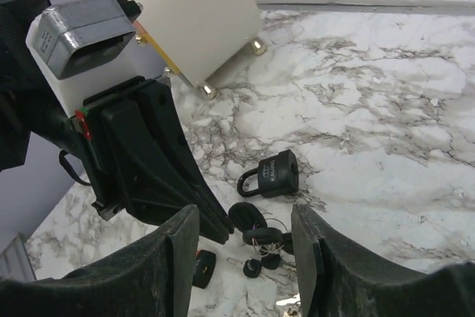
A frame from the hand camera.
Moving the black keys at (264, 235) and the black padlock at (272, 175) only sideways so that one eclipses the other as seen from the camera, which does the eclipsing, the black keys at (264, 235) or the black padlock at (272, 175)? the black keys
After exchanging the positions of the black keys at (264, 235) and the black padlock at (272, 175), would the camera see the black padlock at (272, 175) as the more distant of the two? no
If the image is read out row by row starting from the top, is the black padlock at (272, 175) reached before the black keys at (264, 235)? yes
